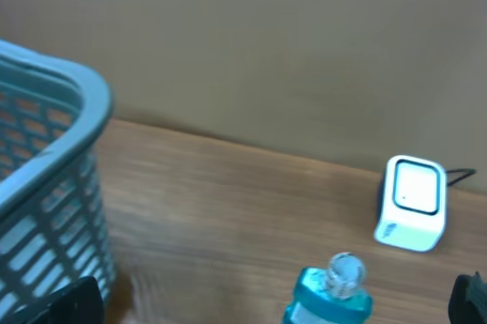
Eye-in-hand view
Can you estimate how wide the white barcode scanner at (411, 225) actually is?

3.8 inches

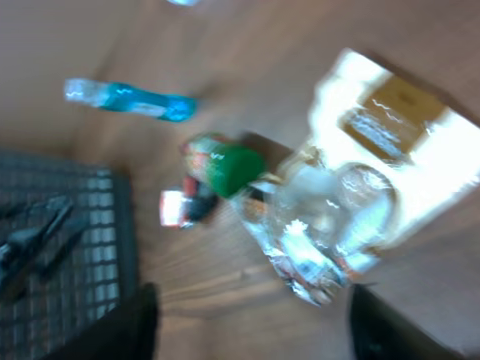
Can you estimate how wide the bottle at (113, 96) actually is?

1.5 inches

